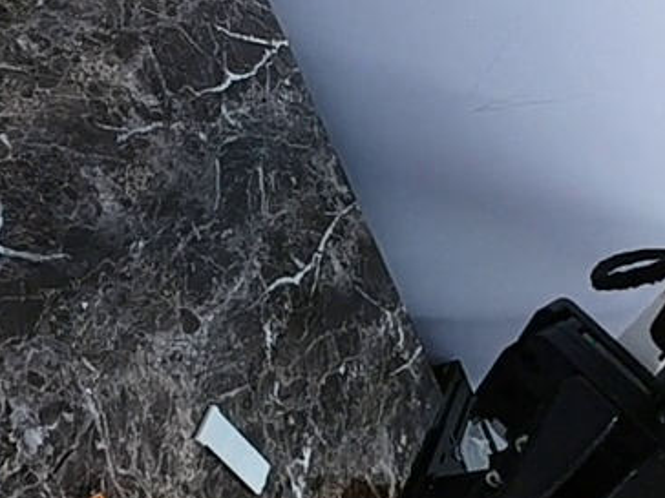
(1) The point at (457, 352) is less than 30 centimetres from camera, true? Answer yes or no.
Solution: No.
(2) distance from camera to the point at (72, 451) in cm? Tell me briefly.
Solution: It's about 27.6 centimetres away.
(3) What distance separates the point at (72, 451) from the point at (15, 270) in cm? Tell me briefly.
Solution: I get 9.1 centimetres.
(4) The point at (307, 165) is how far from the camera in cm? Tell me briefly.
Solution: Maybe 55.9 centimetres.
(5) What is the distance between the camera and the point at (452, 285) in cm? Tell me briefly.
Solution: Its depth is about 70.4 centimetres.
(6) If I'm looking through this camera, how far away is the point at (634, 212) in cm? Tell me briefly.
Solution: Roughly 59.6 centimetres.
